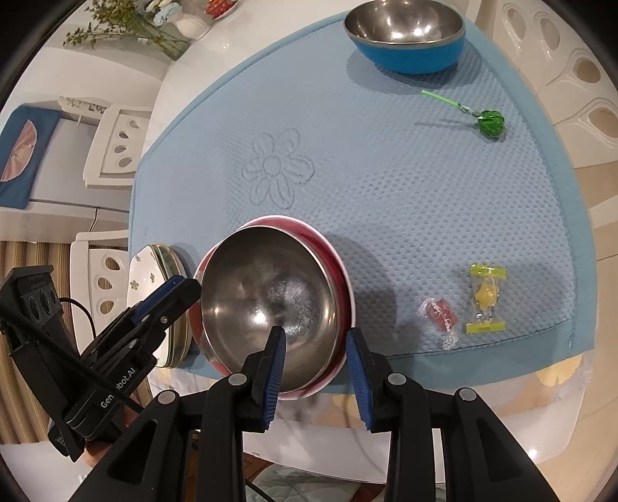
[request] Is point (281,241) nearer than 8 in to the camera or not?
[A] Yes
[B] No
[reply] [A] Yes
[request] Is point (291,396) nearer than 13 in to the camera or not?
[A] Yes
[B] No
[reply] [A] Yes
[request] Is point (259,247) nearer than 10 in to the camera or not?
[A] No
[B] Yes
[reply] [B] Yes
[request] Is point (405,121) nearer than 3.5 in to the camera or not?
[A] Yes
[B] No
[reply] [B] No
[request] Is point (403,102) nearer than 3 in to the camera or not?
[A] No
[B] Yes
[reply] [A] No
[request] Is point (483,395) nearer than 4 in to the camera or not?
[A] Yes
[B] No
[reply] [B] No
